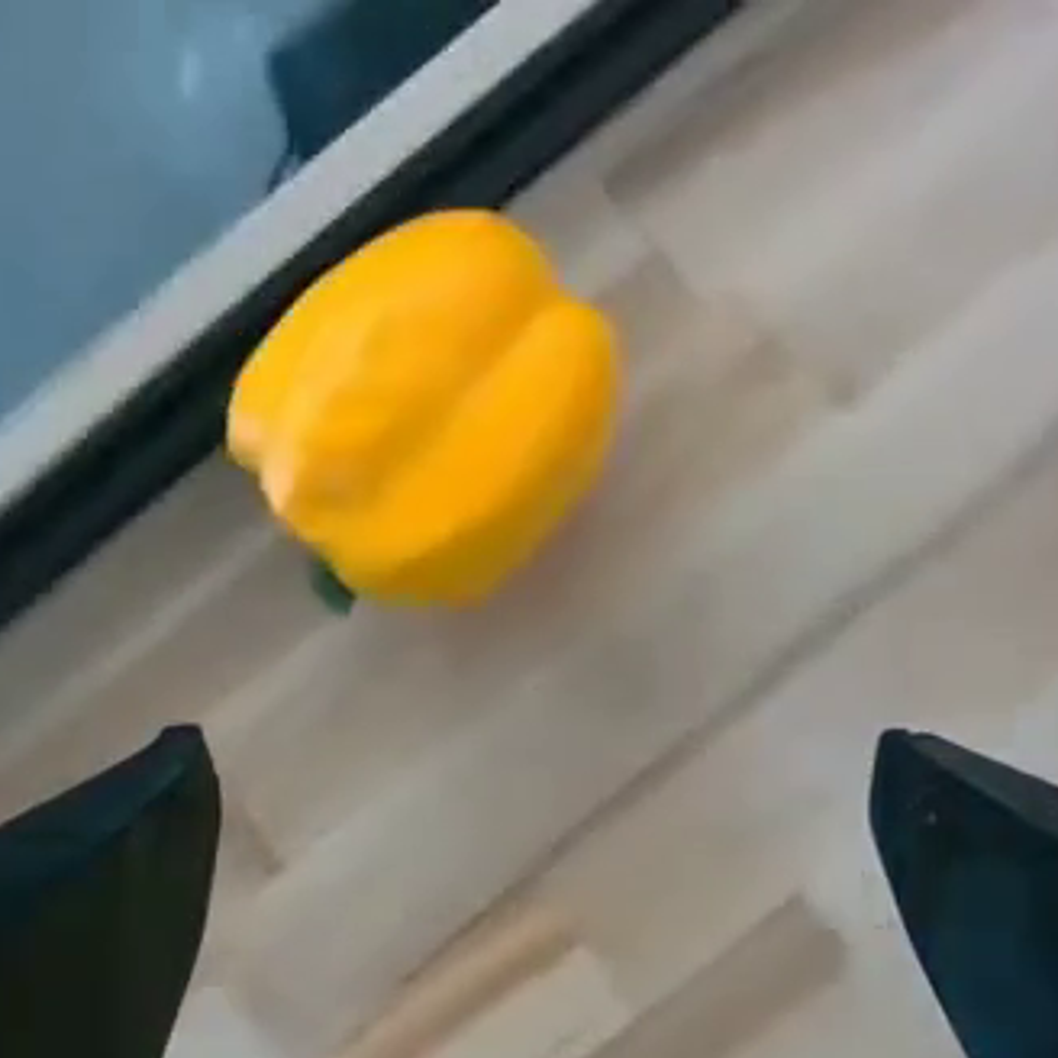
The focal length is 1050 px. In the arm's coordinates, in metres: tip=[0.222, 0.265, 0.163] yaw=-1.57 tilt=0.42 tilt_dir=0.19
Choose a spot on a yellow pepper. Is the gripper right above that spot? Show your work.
Yellow pepper: at (424, 408)
Where the gripper would land: (550, 706)
Error right in the image ≈ -0.026 m
Error up in the image ≈ 0.064 m
Image right, in the arm's axes = (cos(yaw), sin(yaw)) = (cos(-1.57), sin(-1.57)) = (0.001, -1.000)
Image up, in the arm's axes = (-sin(yaw), cos(yaw)) = (1.000, 0.001)
Move = error right * image right + error up * image up = -0.026 * (0.001, -1.000) + 0.064 * (1.000, 0.001) = (0.064, 0.026) m
New position = tip + move = (0.222, 0.265) + (0.064, 0.026) = (0.286, 0.291) m
Distance to move = sqrt(0.064^2 + 0.026^2) = 0.069 m
Lined up (within 0.02 m)? 0.069 >= 0.02, so no
